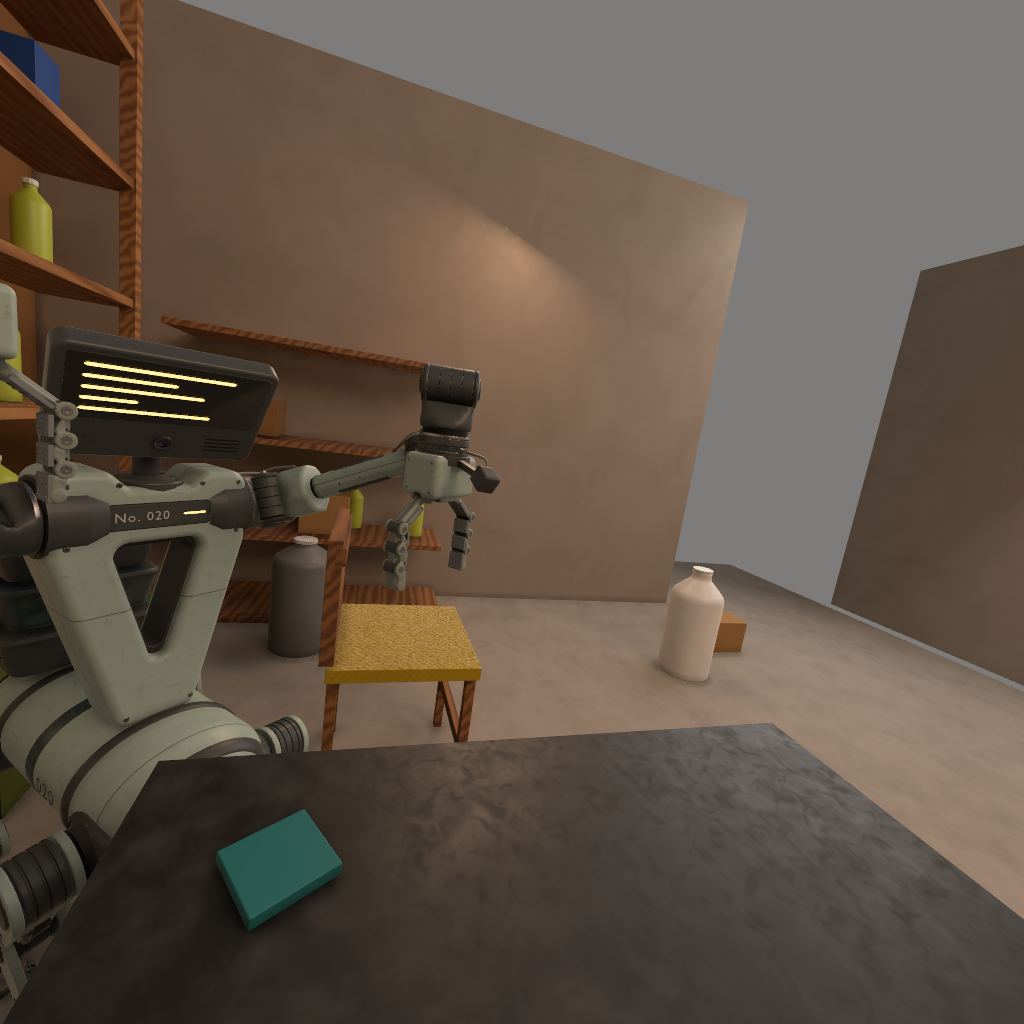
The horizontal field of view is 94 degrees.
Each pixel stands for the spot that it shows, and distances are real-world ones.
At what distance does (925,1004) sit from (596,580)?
323.0 cm

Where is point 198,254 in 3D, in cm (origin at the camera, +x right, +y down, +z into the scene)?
(-166.7, -136.9, 254.6)

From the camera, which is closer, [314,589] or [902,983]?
[902,983]

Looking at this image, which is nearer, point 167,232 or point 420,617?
point 420,617

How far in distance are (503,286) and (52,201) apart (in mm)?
2296

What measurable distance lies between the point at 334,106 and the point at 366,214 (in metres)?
0.529

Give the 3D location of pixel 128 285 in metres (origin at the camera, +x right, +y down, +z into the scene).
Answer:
(-1.638, -0.967, 2.044)

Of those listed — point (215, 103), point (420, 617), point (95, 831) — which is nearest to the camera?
point (95, 831)

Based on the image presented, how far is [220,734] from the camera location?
809 millimetres

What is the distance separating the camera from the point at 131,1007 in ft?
1.152

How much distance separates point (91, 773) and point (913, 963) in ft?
3.478

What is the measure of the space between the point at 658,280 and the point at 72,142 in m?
3.031

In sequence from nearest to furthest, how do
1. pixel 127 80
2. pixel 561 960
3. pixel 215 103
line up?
1. pixel 561 960
2. pixel 127 80
3. pixel 215 103

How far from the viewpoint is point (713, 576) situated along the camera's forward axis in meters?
4.977

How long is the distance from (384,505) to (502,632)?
1103 mm

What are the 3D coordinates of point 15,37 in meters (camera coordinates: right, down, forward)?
(-1.550, -1.482, 1.495)

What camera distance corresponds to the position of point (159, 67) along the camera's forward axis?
2.350 metres

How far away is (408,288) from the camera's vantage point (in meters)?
2.866

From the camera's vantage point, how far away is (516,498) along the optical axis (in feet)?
10.930

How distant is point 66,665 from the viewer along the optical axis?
2.982 ft

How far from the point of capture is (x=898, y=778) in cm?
201.0

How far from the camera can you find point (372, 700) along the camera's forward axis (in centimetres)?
202.3

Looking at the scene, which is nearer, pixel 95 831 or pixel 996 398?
pixel 95 831
